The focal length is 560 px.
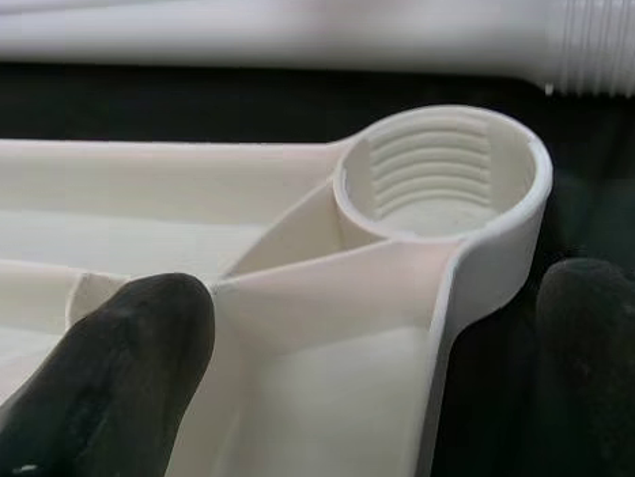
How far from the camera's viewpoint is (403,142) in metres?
0.161

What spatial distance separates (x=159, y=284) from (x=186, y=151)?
0.108 m

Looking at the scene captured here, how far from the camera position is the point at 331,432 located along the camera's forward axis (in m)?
0.128

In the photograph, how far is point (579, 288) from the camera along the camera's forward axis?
0.287 feet

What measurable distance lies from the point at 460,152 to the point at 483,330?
0.051 m

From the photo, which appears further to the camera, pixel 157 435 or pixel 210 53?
pixel 210 53

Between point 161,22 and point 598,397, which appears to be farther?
point 161,22

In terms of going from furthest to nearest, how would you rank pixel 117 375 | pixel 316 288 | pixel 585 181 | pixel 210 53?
pixel 210 53 → pixel 585 181 → pixel 316 288 → pixel 117 375

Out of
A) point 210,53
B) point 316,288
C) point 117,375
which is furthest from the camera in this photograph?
point 210,53

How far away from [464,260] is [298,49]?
16.6 cm

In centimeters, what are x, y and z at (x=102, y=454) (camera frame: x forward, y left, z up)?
(6.1, 2.4, -2.4)

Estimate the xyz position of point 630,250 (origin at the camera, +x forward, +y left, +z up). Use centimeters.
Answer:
(15.6, -9.0, -0.4)

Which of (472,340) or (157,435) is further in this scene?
(472,340)

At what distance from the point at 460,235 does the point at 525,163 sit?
0.131 ft

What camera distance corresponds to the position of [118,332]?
0.230ft

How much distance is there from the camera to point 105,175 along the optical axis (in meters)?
0.207

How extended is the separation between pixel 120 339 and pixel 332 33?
7.95 inches

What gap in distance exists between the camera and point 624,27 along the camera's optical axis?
0.185 m

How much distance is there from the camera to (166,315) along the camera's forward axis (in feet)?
0.274

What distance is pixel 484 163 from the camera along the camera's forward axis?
6.24 inches

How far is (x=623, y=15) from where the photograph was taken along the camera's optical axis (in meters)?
0.183

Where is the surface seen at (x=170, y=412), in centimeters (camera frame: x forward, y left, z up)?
(8.5, 2.2, -2.7)

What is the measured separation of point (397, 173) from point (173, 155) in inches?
3.11
